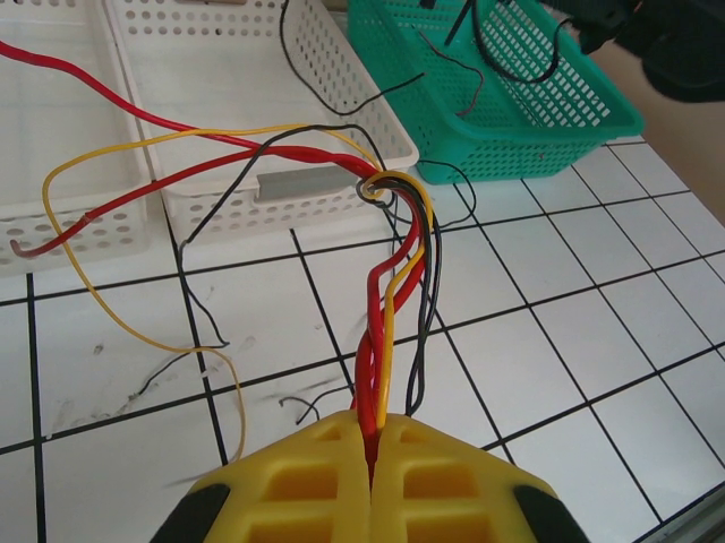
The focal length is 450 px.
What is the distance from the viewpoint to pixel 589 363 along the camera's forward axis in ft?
1.356

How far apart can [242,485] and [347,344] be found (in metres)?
0.294

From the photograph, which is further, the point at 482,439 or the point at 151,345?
the point at 482,439

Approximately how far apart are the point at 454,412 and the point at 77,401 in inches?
10.41

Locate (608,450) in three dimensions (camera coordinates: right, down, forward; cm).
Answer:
(20.6, 14.7, 36.8)

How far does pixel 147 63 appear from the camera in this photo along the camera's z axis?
1.524ft

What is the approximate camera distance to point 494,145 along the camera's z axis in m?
0.425

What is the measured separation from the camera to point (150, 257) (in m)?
0.351

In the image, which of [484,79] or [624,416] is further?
[484,79]

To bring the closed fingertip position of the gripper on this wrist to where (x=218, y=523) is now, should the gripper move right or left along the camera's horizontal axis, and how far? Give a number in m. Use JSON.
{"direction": "left", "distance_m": 0.019}

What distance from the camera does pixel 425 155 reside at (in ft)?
1.514

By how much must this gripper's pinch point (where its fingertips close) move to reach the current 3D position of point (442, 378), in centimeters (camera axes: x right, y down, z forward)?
(6.5, 5.1, 27.0)

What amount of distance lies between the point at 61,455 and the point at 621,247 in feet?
1.858

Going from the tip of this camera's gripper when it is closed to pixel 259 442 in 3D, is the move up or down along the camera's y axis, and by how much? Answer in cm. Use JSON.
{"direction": "down", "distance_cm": 7.9}

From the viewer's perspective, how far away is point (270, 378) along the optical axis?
325 millimetres

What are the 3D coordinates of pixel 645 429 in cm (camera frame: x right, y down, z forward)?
(25.1, 13.7, 39.0)

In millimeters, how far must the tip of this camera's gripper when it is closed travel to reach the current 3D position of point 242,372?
246

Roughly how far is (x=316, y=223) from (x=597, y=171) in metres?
0.414

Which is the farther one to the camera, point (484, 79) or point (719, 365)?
point (484, 79)

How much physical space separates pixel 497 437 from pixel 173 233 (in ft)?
0.990

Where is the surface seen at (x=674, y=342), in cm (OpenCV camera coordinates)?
(32.6, 7.1, 46.0)

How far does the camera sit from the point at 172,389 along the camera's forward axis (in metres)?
0.302

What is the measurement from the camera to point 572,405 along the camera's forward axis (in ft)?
1.257

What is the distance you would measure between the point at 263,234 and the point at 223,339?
0.343ft

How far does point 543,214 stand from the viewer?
0.515 meters

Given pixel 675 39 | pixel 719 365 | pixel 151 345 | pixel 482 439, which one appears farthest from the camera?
pixel 719 365

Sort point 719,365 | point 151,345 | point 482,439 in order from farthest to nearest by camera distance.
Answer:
1. point 719,365
2. point 482,439
3. point 151,345
